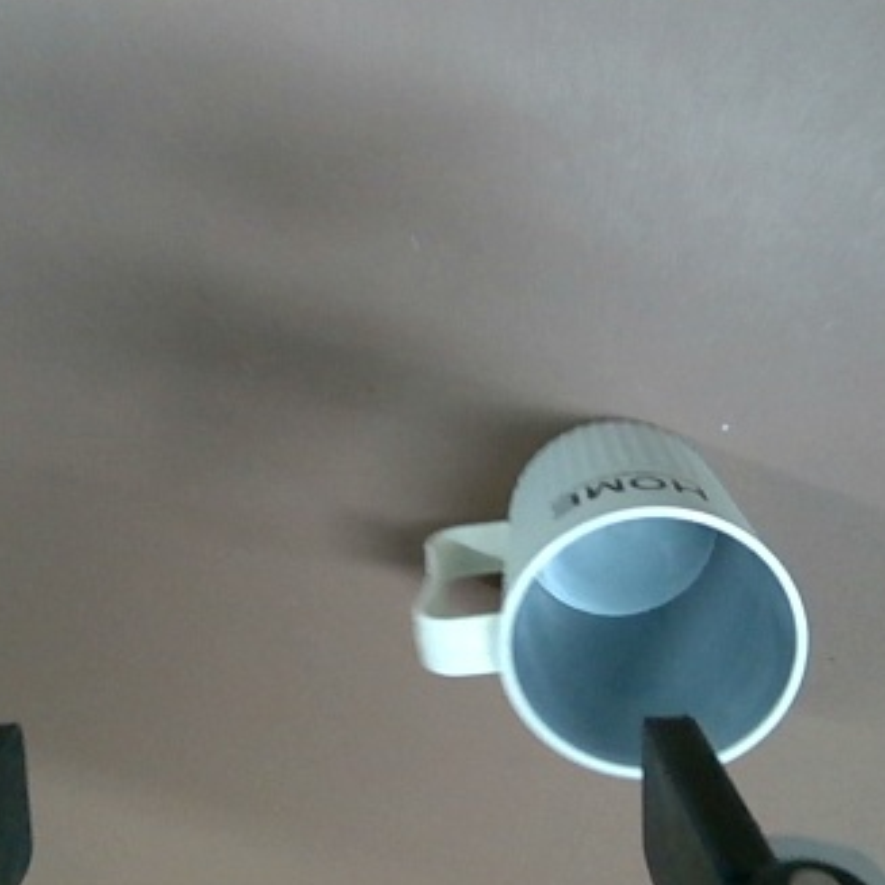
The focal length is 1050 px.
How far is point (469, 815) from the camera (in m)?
0.41
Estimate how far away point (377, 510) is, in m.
0.39
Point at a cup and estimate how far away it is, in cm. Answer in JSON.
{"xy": [645, 607], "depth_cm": 37.6}
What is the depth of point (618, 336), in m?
0.36
